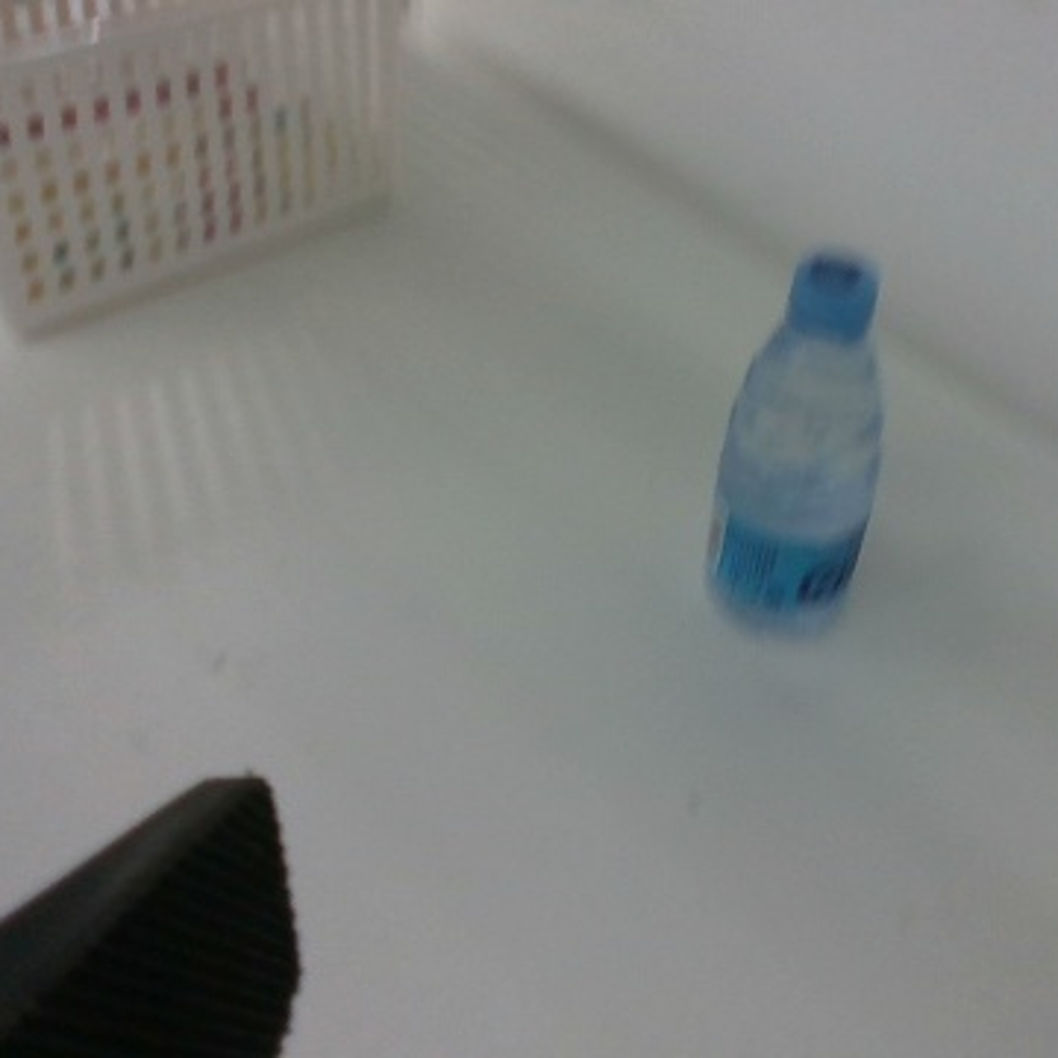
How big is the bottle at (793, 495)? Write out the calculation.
Actual size ≈ 16.3 cm
Opposite edges: (772, 627), (834, 253)
Apparent size = sqrt((834 - 772)^2 + (627 - 253)^2) = 379 px
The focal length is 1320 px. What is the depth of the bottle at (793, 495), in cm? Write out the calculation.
Depth = focal length * actual size / apparent size = 1320 * 16.3 / 379 = 56.8 cm
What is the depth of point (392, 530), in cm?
60.6
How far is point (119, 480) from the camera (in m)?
0.606
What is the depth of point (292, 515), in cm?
60.4
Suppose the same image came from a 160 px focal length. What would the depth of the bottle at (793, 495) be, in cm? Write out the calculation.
Depth = focal length * actual size / apparent size = 160 * 16.3 / 379 = 6.9 cm
